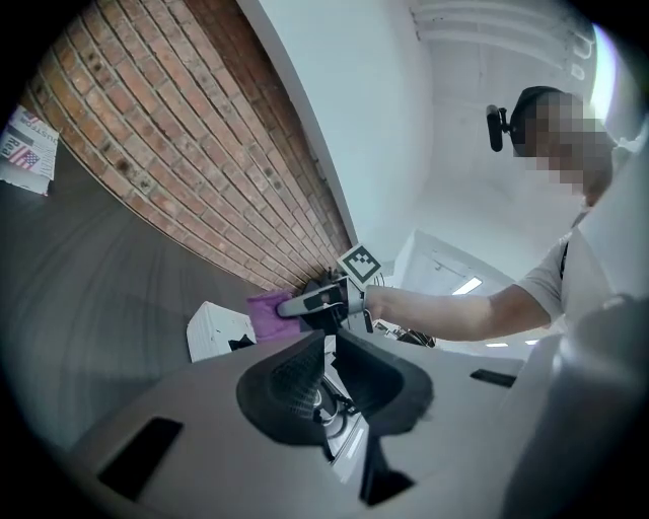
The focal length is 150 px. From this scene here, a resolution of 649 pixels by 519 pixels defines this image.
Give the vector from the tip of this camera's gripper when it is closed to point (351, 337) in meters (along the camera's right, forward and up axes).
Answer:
(0.007, -0.021, 0.002)

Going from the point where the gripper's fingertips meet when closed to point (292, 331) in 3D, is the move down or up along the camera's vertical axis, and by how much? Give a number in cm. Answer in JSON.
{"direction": "down", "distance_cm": 6.7}

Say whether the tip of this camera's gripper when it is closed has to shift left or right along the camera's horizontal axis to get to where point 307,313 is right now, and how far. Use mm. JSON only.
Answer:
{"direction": "left", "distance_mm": 39}

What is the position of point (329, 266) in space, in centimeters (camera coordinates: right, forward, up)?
(1.5, 126.5, -8.4)

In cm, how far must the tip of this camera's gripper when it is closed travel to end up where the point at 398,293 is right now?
20.0

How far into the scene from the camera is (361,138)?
0.66 metres

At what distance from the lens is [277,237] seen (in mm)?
773

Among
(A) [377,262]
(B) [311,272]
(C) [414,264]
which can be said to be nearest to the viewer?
(A) [377,262]

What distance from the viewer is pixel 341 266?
246mm

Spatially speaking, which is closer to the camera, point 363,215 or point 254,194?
point 254,194

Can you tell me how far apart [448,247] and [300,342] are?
1899mm

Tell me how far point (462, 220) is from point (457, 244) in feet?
1.18

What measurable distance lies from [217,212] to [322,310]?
554mm

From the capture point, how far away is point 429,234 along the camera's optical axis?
1501 millimetres

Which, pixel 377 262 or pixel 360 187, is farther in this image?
pixel 360 187

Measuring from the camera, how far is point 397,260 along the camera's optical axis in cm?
145.0

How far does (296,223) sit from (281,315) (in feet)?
2.16

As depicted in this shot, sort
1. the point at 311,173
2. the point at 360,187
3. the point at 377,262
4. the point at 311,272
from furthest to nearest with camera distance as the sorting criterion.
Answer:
the point at 311,272, the point at 360,187, the point at 311,173, the point at 377,262

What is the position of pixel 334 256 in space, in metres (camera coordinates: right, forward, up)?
(0.057, 1.259, -0.008)

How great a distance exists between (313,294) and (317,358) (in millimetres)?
143

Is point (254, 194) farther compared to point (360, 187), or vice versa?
point (360, 187)

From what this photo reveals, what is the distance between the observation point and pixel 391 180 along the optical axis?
43.06 inches

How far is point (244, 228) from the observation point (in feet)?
2.04

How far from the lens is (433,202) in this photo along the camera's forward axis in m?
1.66

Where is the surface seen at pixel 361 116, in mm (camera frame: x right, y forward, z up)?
(166, 583, 682)

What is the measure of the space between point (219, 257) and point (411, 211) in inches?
76.46

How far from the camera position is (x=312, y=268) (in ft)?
3.66
